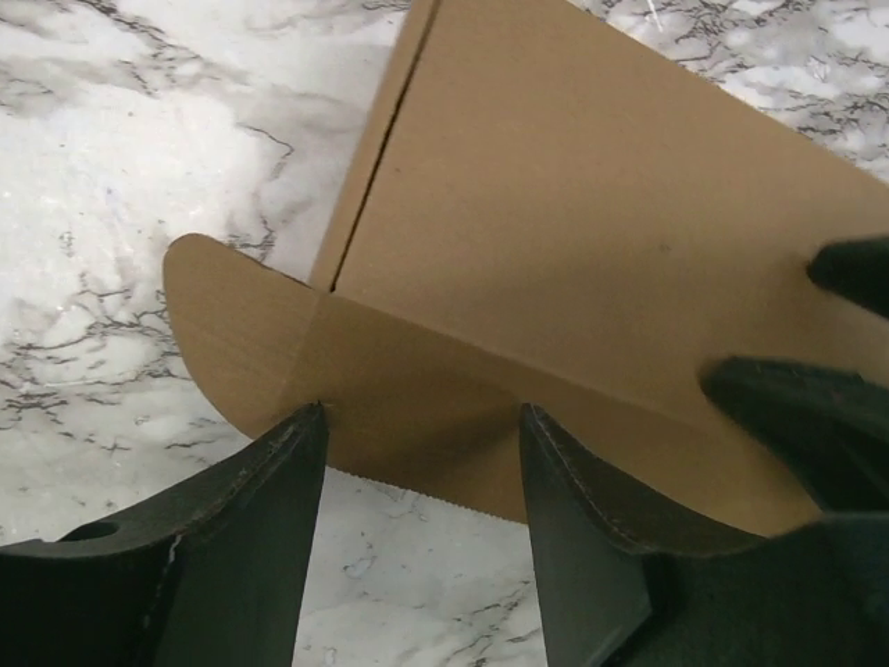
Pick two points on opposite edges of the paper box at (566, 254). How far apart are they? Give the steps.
Real span ≈ 13.1 cm
Endpoints: (432, 494), (673, 64)
Span in pixels = √((673 - 432)² + (494 - 64)²) = 493 px
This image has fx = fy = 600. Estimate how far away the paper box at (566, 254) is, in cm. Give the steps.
Depth = focal length · real span / span in pixels = 600 · 13.1 / 493 = 15.9 cm
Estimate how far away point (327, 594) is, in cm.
19.5
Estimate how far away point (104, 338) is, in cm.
17.3
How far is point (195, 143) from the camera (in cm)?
17.7
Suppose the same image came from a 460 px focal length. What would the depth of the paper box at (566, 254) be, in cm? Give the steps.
Depth = focal length · real span / span in pixels = 460 · 13.1 / 493 = 12.2 cm
